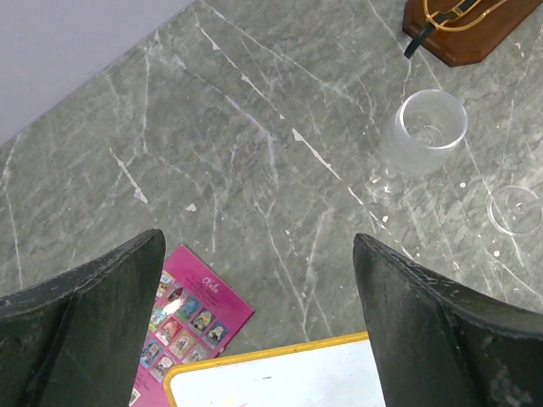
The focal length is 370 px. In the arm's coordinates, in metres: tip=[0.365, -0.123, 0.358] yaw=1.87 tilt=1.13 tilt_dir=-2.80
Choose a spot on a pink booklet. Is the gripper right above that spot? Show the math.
Pink booklet: at (199, 314)
Where the gripper would land: (289, 276)
Gap right in the picture: about -0.114 m
Gap up in the picture: about -0.047 m
Picture right, in the arm's axes = (cos(yaw), sin(yaw)) = (cos(1.87), sin(1.87)) = (-0.295, 0.956)
Picture up, in the arm's axes = (-sin(yaw), cos(yaw)) = (-0.956, -0.295)
Move = gap right * picture right + gap up * picture up = -0.114 * (-0.295, 0.956) + (-0.047) * (-0.956, -0.295) = (0.079, -0.095) m
New position = tip + move = (0.365, -0.123) + (0.079, -0.095) = (0.444, -0.218) m
Length of the move = sqrt(0.079^2 + (-0.095)^2) = 0.124 m
Lined up (within 0.02 m)? 0.124 >= 0.02, so no
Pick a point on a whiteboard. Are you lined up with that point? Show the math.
Whiteboard: at (331, 381)
Where the gripper would land: (289, 276)
Gap right in the picture: about 0.041 m
Gap up in the picture: about -0.101 m
Picture right, in the arm's axes = (cos(yaw), sin(yaw)) = (cos(1.87), sin(1.87)) = (-0.295, 0.956)
Picture up, in the arm's axes = (-sin(yaw), cos(yaw)) = (-0.956, -0.295)
Move = gap right * picture right + gap up * picture up = 0.041 * (-0.295, 0.956) + (-0.101) * (-0.956, -0.295) = (0.084, 0.069) m
New position = tip + move = (0.365, -0.123) + (0.084, 0.069) = (0.449, -0.054) m
Length of the move = sqrt(0.084^2 + 0.069^2) = 0.109 m
Lined up (within 0.02 m)? 0.109 >= 0.02, so no
